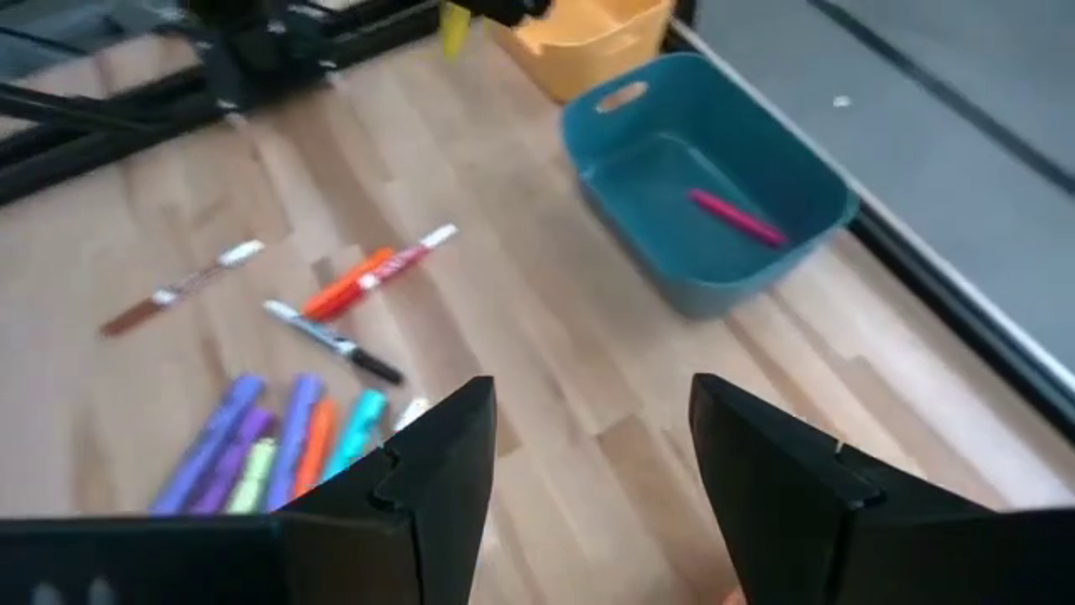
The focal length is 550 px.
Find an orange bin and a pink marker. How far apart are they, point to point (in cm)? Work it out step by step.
Orange bin: at (576, 47), depth ≈ 46.7 cm
Pink marker: at (707, 200), depth ≈ 46.7 cm
Gap across the image ≈ 17.3 cm
Depth gap = 46.7 - 46.7 = 0.0 cm
Total distance = sqrt(gap across the image^2 + depth gap^2) = sqrt(17.3^2 + 0.0^2) = 17.3 cm
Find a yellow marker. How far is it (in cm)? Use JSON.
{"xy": [247, 493], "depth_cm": 36.6}
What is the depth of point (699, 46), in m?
0.545
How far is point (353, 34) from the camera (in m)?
0.586
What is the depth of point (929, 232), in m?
1.506
